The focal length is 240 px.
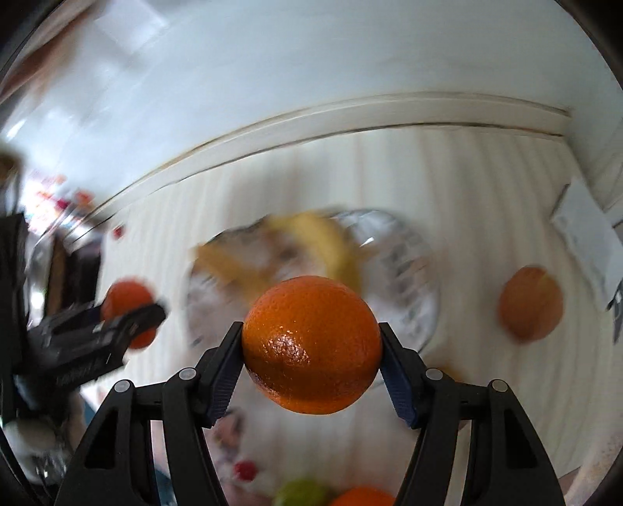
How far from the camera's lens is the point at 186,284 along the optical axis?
1.013 feet

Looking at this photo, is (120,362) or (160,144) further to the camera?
(160,144)

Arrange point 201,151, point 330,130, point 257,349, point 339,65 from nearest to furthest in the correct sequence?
point 257,349 < point 339,65 < point 330,130 < point 201,151

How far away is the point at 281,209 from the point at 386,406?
9.54 inches

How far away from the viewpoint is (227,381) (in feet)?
0.25

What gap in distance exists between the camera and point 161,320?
149mm

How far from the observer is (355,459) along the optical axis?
18.5 cm

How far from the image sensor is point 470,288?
191 millimetres

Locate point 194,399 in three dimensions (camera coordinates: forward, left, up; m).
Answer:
(0.061, 0.036, -0.042)

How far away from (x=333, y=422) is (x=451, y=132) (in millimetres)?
353

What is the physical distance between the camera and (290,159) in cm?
29.4

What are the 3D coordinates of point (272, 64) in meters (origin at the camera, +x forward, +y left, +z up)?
(0.184, 0.039, 0.207)

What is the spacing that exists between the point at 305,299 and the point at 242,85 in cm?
25.8

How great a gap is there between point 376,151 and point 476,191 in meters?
0.12

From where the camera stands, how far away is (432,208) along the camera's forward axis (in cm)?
22.0

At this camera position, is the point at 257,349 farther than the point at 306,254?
No

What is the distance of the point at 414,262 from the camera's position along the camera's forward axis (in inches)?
7.75

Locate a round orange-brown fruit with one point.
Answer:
[532,304]
